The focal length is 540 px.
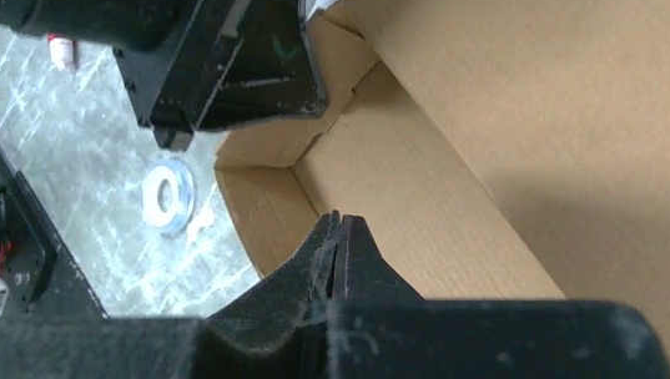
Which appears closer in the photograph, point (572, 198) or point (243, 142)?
point (572, 198)

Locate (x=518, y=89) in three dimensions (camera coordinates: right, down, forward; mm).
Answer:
(58, -32, 166)

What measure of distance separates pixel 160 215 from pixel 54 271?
167 mm

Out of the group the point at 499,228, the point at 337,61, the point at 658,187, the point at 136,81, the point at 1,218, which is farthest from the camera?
the point at 1,218

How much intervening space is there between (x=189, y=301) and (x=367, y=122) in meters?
0.18

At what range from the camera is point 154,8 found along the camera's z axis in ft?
0.54

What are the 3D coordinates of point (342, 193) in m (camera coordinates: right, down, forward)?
(0.004, 0.002, 0.278)

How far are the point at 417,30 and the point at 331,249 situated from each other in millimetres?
111

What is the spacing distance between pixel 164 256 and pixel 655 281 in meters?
0.31

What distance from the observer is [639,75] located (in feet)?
0.48

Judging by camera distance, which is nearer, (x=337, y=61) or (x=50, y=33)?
(x=50, y=33)

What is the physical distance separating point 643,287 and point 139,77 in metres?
0.17

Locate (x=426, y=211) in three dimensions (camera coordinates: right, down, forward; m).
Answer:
(0.042, 0.010, 0.250)

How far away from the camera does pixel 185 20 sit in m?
0.17

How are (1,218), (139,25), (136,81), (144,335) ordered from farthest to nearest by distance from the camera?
1. (1,218)
2. (136,81)
3. (139,25)
4. (144,335)

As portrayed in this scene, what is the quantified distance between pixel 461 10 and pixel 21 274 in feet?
1.50

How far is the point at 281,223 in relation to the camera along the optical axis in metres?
0.27

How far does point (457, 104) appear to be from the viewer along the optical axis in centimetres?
18.0

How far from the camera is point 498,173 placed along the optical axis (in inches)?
6.77

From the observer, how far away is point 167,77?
175 mm

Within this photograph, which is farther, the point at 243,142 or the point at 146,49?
the point at 243,142

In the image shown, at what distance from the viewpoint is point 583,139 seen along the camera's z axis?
155mm

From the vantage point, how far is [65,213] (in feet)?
1.56
